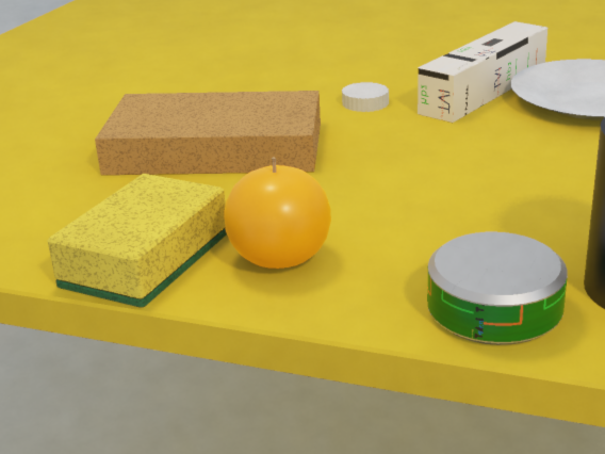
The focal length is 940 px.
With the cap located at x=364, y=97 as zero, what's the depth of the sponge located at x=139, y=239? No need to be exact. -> -28 cm
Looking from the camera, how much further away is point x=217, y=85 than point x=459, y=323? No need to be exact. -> 43 cm
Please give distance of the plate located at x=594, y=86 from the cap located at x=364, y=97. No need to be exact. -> 23 cm
